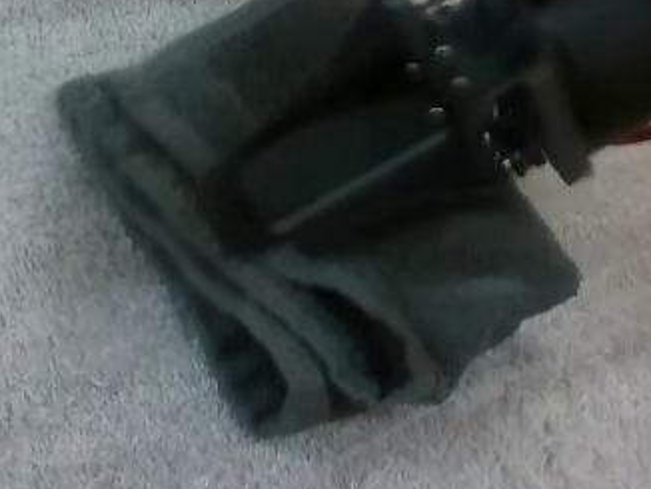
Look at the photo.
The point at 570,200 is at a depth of 52 centimeters.
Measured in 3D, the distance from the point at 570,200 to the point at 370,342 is 16 centimeters.
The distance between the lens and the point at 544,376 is 47 centimeters.
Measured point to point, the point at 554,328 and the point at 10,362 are 22 centimeters apart.
